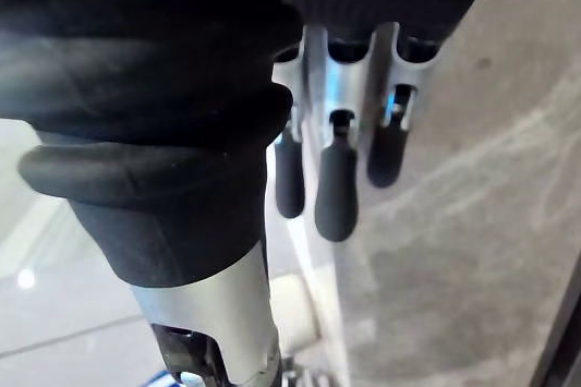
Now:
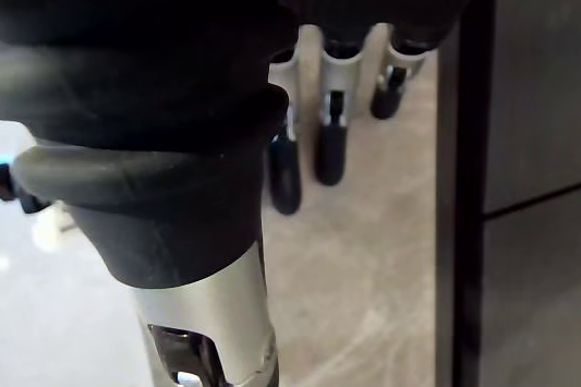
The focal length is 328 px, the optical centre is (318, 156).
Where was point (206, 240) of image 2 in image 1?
on the gripper
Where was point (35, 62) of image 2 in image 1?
on the gripper
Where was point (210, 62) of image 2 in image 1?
on the gripper
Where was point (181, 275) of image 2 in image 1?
on the gripper
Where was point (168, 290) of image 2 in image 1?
on the gripper
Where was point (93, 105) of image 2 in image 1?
on the gripper
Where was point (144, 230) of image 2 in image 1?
on the gripper
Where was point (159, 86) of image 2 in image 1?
on the gripper
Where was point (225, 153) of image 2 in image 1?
on the gripper
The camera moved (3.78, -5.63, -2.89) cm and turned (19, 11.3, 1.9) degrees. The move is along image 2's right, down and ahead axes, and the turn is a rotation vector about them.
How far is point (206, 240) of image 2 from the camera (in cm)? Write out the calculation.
In image 1: it moves with the camera, so can't triangulate
Estimated depth ≈ 6.7 cm
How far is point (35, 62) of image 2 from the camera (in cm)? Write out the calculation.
In image 1: it moves with the camera, so can't triangulate
Estimated depth ≈ 4.7 cm
